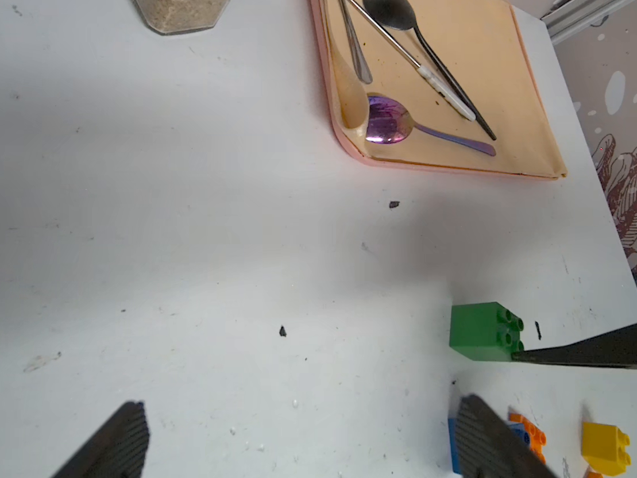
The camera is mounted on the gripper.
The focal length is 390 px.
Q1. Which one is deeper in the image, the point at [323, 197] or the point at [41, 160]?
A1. The point at [323, 197]

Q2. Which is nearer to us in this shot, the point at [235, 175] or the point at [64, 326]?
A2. The point at [64, 326]

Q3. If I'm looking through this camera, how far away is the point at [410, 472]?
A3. 26.9 centimeters

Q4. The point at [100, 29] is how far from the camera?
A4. 19.3 centimeters

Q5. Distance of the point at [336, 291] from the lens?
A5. 25.9 centimeters

